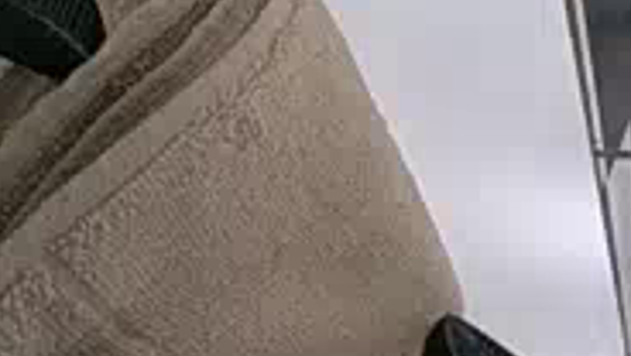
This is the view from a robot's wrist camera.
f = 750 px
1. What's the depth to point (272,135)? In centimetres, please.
About 21.0 cm
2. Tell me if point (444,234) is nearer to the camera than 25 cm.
No
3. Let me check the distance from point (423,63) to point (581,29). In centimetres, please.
About 305.4 cm
